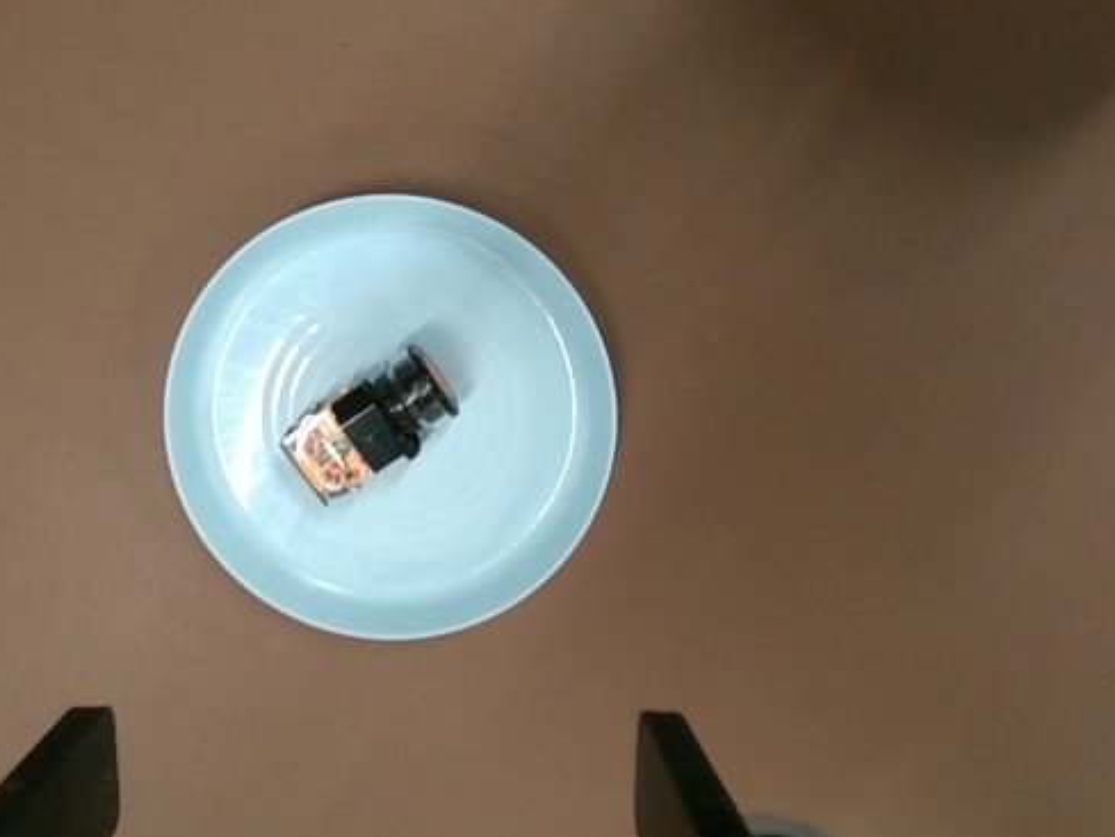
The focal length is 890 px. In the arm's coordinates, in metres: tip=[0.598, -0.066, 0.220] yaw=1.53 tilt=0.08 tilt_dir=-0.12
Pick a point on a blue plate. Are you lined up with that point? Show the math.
Blue plate: pixel (459, 530)
Where the gripper would land: (413, 484)
Offset right in the picture ≈ 0.020 m
Offset up in the picture ≈ -0.021 m
Picture right, in the arm's axes = (cos(yaw), sin(yaw)) = (cos(1.53), sin(1.53)) = (0.041, 0.999)
Picture up, in the arm's axes = (-sin(yaw), cos(yaw)) = (-0.999, 0.041)
Move = offset right × picture right + offset up × picture up = 0.020 × (0.041, 0.999) + (-0.021) × (-0.999, 0.041) = (0.022, 0.019) m
New position = tip + move = (0.598, -0.066) + (0.022, 0.019) = (0.620, -0.047) m
Length of the move = √(0.022² + 0.019²) = 0.029 m
Lined up (within 0.02 m)? 0.029 ≥ 0.02, so no
